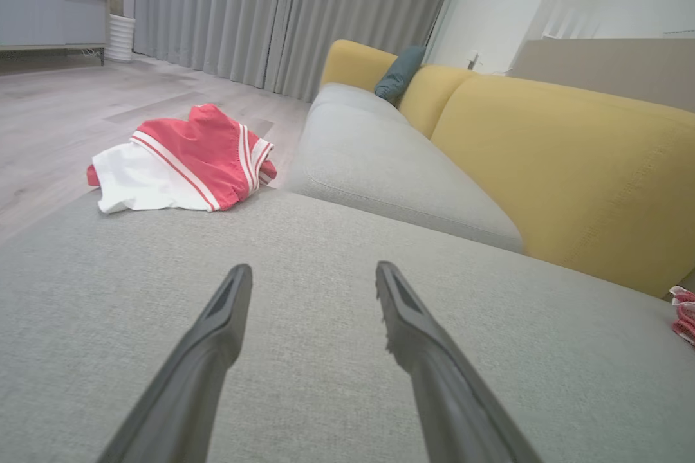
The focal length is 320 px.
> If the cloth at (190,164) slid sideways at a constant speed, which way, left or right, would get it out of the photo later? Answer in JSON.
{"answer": "right"}
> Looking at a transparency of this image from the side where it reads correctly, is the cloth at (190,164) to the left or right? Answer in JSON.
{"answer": "left"}
